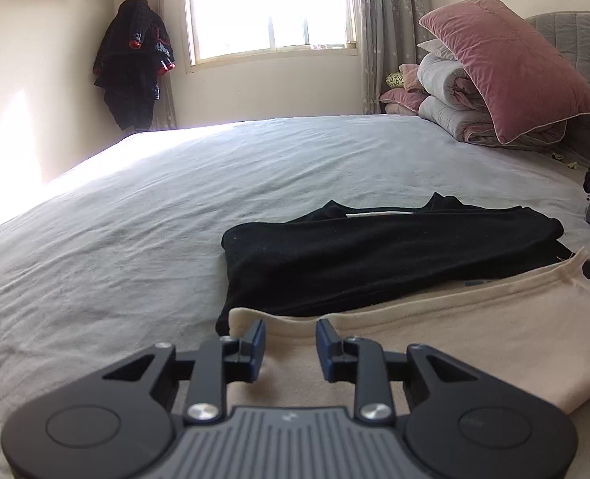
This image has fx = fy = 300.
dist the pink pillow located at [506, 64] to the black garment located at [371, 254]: 80.4 centimetres
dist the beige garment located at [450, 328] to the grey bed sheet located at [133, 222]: 42.7 centimetres
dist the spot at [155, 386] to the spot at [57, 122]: 220.4 centimetres
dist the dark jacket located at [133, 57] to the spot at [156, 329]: 236.1 centimetres
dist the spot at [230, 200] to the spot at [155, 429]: 40.8 centimetres
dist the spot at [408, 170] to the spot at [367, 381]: 53.3 centimetres
